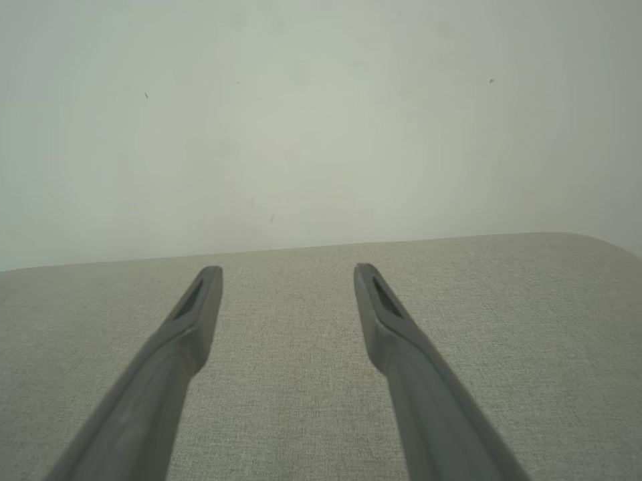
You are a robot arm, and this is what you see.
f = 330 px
(1) Report the depth value at the spot at pixel (510, 393).
Solution: 22.2 cm
(2) For this image, is the spot at pixel (45, 346) less than 72 cm away from the camera?
Solution: Yes
(3) how far apart the spot at pixel (67, 208) and the spot at pixel (619, 118)
Solution: 101.0 cm
